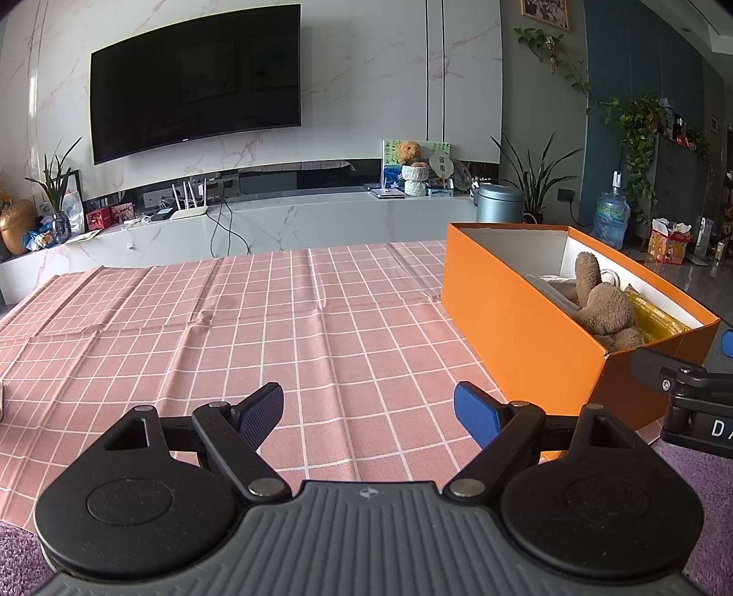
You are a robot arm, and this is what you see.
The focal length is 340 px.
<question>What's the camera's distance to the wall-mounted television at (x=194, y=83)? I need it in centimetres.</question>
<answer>129.0 centimetres.</answer>
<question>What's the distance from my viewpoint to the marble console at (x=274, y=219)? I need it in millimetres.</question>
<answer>1577 millimetres.</answer>
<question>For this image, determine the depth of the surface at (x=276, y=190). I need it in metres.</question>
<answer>1.761 metres.</answer>
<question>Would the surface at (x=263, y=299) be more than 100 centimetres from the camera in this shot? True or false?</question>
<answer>False.</answer>
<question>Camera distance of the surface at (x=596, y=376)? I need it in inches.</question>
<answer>7.3 inches.</answer>
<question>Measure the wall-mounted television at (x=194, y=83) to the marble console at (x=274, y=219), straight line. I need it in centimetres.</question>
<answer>87.8 centimetres.</answer>
